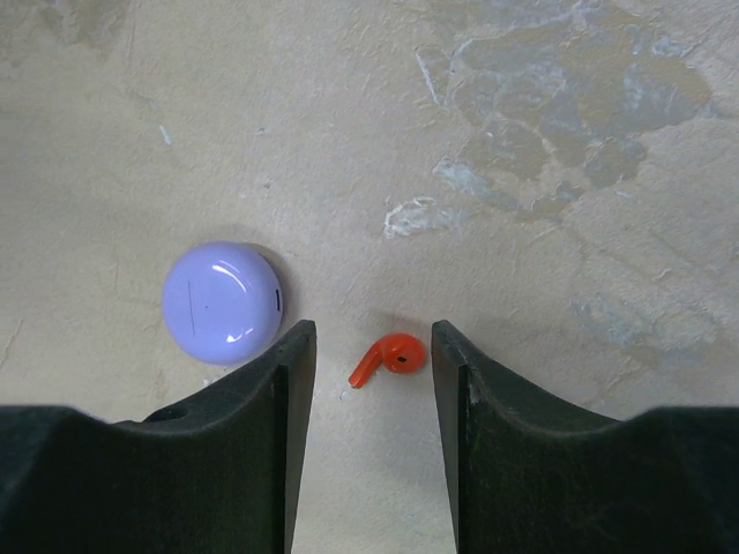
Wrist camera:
Along the camera's viewing axis, how much farther is the spot at (17, 359) than the spot at (441, 374), in cm?
Answer:
10.2 centimeters
What distance is the spot at (278, 351) from the camera at, in cm?
Answer:
11.3 centimeters
Give the depth of the spot at (191, 130) relative to the camera. Measure in cm.
Answer:
19.1 centimeters
I'd like the distance from the camera to the spot at (537, 347). Measure in cm.
Answer:
16.5 centimeters
Depth reading at the spot at (510, 392), in cm?
Answer:
8.7 centimeters
